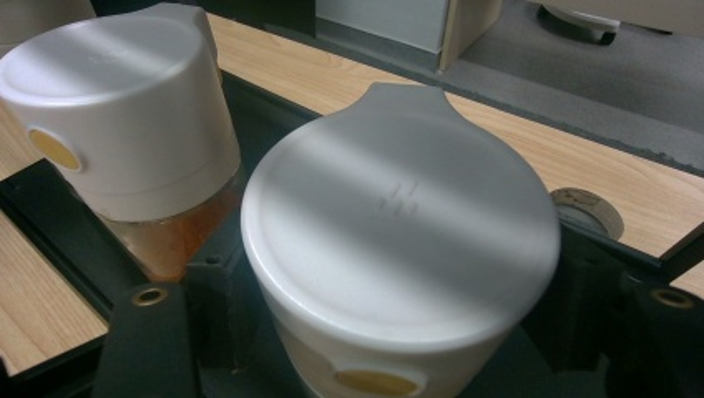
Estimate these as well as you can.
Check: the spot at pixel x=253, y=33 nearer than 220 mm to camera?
No
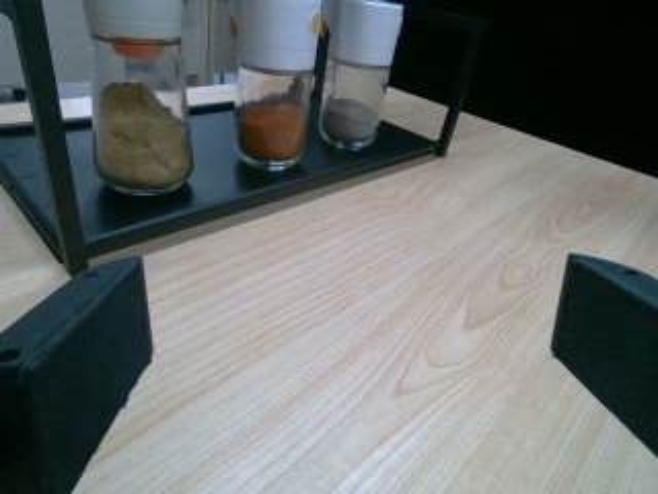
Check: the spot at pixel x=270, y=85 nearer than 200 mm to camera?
No
